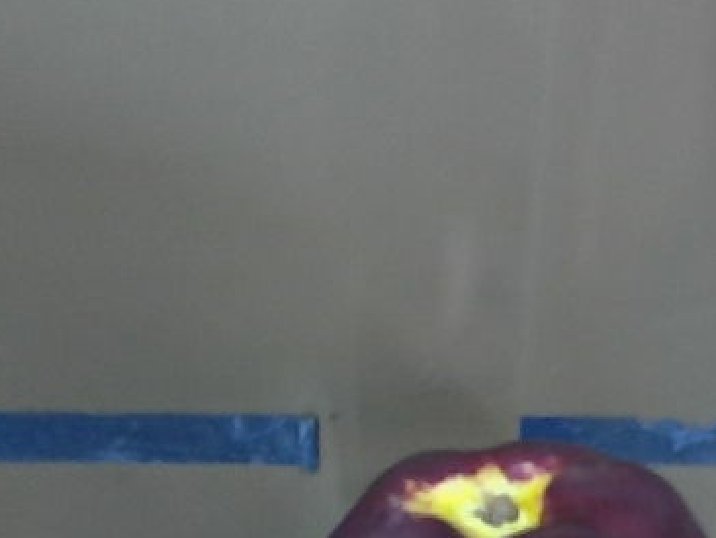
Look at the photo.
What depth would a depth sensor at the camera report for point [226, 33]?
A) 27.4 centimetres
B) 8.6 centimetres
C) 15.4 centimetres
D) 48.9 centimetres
C)

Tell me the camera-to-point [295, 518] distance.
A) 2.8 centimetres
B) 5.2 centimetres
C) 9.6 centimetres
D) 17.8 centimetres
D)

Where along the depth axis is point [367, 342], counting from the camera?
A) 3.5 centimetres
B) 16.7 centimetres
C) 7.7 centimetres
B)

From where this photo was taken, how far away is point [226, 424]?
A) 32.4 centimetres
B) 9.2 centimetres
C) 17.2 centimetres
C)

